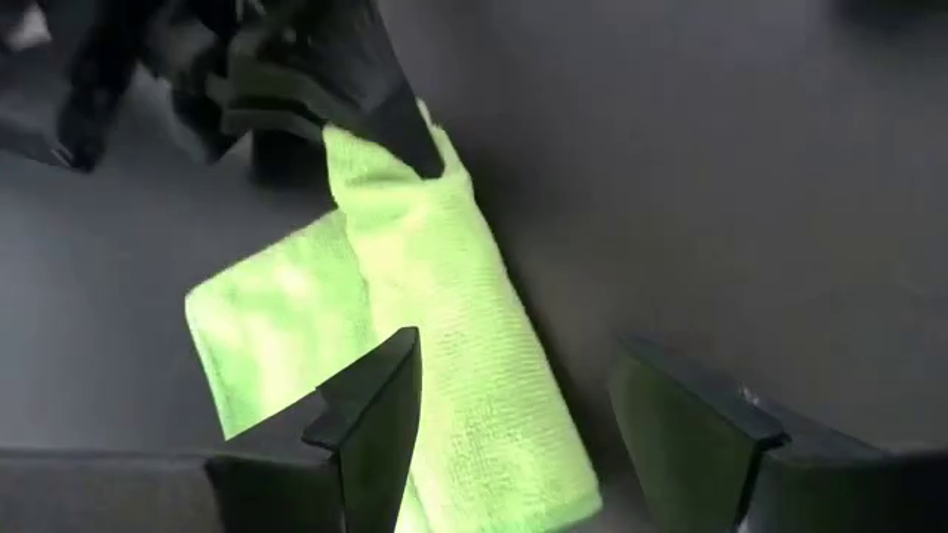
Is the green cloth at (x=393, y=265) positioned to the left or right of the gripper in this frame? Left
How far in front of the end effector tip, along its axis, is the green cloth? 8.2 centimeters
